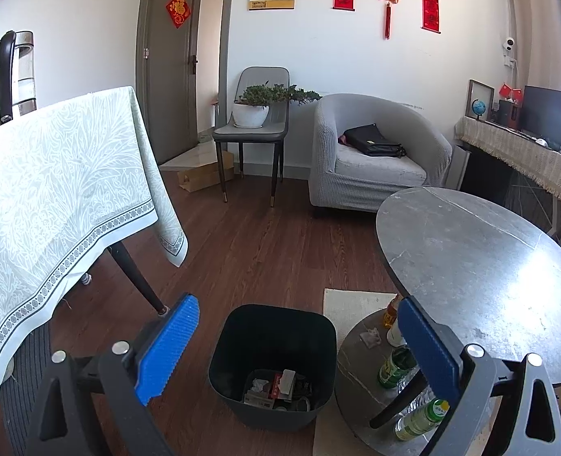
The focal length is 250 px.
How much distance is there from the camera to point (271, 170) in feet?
6.135

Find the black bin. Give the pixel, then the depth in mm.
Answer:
(274, 367), 631 mm

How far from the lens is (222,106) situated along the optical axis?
1666 millimetres

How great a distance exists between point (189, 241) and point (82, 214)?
2.779ft

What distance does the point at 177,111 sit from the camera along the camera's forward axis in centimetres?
224.7

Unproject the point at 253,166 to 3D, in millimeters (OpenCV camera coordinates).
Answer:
(-211, -468, 1866)

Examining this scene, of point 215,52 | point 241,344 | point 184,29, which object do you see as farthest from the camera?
point 215,52

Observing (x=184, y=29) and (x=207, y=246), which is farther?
(x=184, y=29)

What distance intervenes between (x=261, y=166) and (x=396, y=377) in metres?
1.681

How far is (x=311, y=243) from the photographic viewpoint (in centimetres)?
117.7

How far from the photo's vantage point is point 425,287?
0.232m

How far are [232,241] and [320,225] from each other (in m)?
0.470

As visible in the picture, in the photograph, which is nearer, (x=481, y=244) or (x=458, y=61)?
(x=481, y=244)

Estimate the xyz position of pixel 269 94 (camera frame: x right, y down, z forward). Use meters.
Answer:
(-0.067, -0.711, 1.201)

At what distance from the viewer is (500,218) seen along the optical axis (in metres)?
0.377

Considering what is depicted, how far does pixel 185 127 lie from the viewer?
2461 millimetres

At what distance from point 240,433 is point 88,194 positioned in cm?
63.7

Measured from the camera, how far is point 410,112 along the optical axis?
1276 mm
